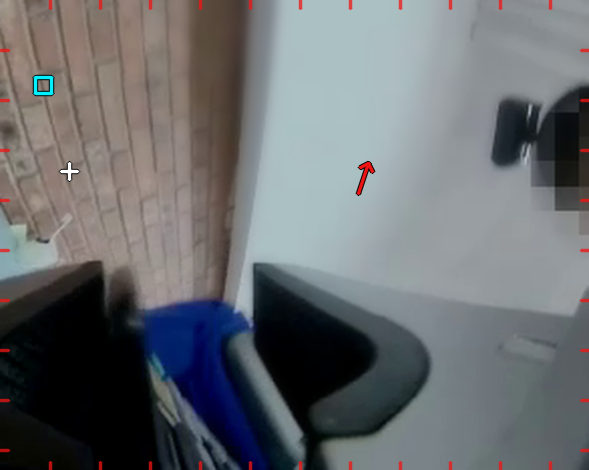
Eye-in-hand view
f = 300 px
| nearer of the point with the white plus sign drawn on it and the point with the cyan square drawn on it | the point with the cyan square drawn on it |
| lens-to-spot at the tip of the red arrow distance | 1.28 metres |
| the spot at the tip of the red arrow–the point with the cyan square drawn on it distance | 1.18 metres |
